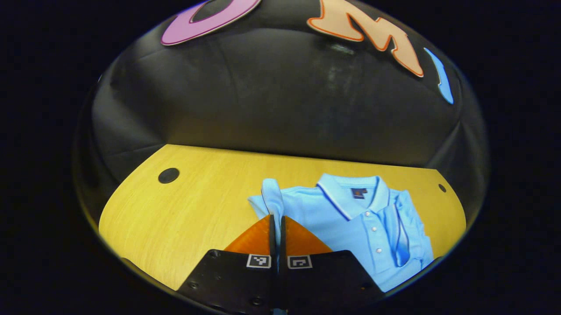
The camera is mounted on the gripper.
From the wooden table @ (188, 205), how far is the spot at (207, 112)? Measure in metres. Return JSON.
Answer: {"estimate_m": 0.218}
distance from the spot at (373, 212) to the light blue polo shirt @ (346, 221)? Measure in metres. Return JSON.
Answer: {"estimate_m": 0.060}
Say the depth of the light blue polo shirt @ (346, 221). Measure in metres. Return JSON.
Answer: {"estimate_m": 0.178}
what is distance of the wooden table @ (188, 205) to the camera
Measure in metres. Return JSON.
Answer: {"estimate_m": 0.185}
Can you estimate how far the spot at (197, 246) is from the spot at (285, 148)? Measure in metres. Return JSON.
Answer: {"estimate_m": 0.286}
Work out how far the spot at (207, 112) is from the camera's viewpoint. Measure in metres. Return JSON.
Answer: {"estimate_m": 0.264}
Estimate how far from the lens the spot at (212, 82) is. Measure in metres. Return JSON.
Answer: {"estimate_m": 0.214}
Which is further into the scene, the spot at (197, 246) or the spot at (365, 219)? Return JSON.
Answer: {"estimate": "spot at (365, 219)"}
